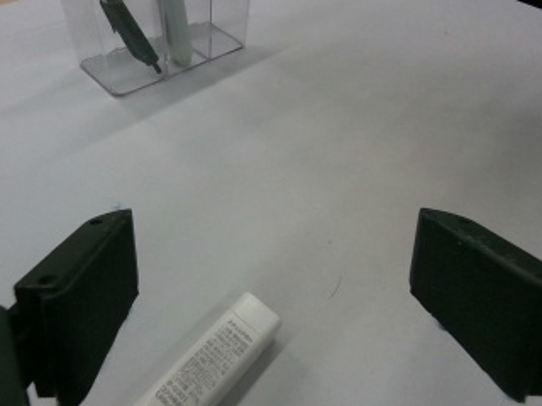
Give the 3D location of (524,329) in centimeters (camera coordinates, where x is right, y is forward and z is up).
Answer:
(4.6, 7.0, -2.3)

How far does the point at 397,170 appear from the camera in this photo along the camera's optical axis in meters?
0.244

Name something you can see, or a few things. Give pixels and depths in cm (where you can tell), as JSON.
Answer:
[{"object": "clear divided organizer", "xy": [217, 32]}, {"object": "white tube", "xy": [214, 359], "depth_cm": 13.3}]

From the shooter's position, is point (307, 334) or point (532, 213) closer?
point (307, 334)

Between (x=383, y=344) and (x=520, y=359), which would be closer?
(x=520, y=359)

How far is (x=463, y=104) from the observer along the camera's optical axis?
11.96 inches

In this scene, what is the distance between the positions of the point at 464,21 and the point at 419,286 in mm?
417

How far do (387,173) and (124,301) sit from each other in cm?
19.4

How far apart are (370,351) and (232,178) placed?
0.117 m

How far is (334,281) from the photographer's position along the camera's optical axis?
7.28 inches

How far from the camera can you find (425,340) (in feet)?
0.565

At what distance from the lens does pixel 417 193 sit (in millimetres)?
232

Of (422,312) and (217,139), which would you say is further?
(217,139)

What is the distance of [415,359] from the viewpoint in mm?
166

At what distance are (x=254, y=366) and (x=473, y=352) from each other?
3.72 inches

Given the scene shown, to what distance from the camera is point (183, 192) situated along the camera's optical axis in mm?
207

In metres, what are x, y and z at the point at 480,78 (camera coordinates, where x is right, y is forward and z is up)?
(0.182, 0.333, 0.109)

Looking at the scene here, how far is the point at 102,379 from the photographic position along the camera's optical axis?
14.1cm
